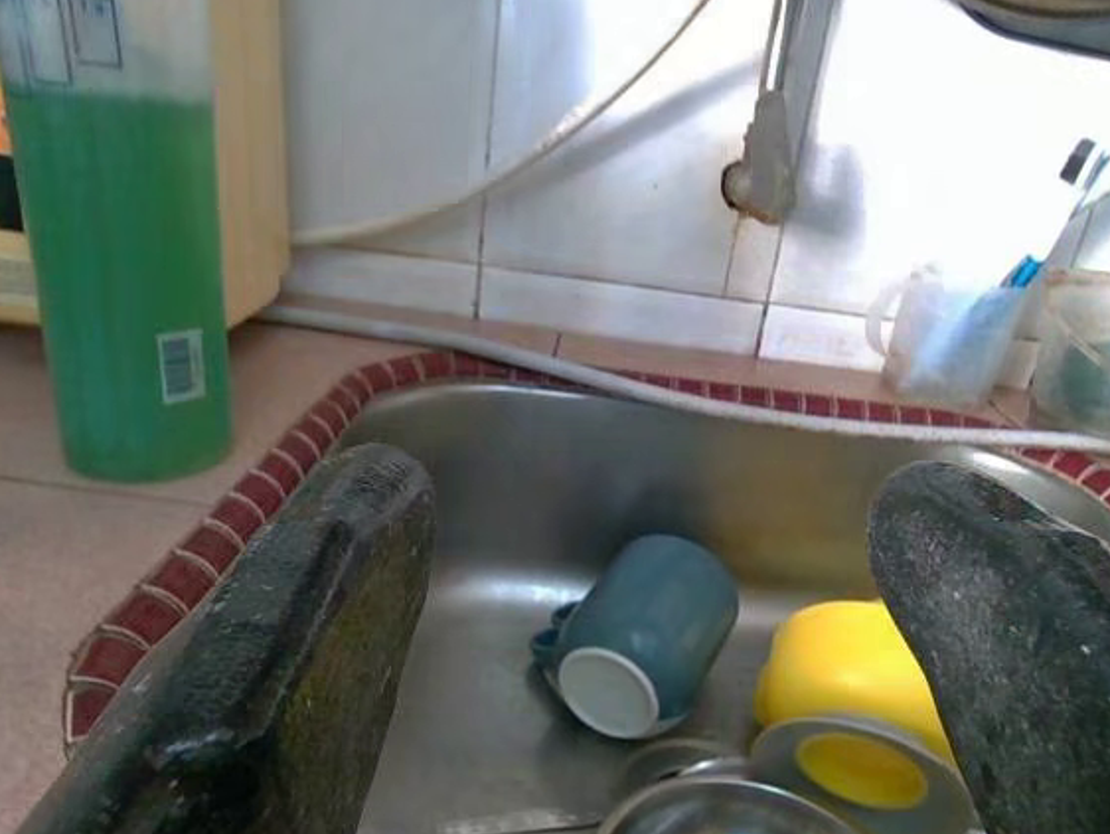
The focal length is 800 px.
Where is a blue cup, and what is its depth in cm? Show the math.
Position in the image: (627, 655)
Edge pixels: (571, 709), (723, 569)
Apparent size = √((723 − 571)² + (709 − 569)²) = 207 px
Actual size ≈ 11.0 cm
Depth = focal length × actual size ÷ apparent size = 800 × 11.0 ÷ 207 = 42.5 cm
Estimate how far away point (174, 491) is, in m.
0.29
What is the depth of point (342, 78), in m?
0.47
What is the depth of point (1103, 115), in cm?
47.3
